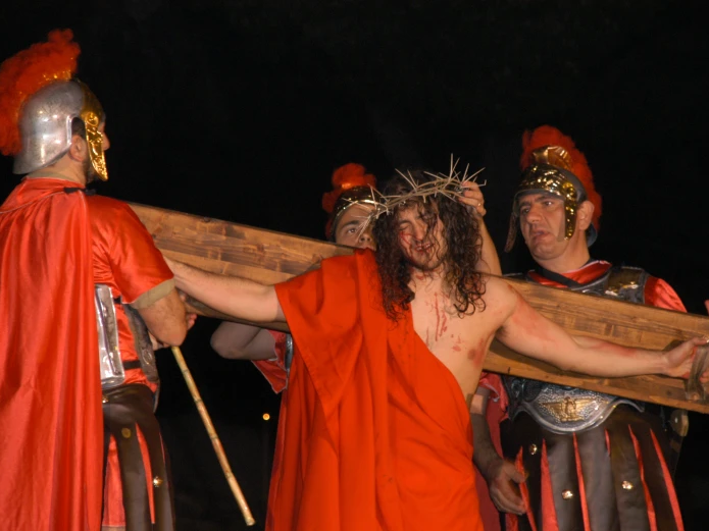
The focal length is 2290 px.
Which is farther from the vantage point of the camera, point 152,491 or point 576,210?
point 576,210

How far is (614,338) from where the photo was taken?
8.43m

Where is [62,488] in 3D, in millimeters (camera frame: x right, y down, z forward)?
(-869, 666, 6810)

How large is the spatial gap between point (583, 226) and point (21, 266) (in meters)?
3.46

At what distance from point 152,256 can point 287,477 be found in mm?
997

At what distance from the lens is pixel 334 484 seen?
714cm

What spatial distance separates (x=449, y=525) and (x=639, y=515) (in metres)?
1.69

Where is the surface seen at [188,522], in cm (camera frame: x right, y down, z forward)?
(-86, 133, 1178)

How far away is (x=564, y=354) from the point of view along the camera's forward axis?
7975 mm

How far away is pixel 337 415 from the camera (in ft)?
24.1

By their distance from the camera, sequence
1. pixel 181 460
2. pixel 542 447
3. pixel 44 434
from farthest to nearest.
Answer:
1. pixel 181 460
2. pixel 542 447
3. pixel 44 434

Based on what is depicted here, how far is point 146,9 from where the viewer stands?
1228cm

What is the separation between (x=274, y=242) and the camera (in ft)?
26.5

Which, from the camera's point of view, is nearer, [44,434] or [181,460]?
[44,434]

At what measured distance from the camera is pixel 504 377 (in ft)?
30.5

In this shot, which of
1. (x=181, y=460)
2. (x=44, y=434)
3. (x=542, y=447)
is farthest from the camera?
(x=181, y=460)

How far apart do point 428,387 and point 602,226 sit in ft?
17.3

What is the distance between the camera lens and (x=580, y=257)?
968 cm

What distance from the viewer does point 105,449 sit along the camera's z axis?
7.11 m

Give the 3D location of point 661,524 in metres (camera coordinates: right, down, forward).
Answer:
(1.15, 0.97, 8.57)

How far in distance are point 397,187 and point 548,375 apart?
1129 mm

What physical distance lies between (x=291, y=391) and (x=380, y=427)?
0.61 meters

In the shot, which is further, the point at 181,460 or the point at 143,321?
the point at 181,460
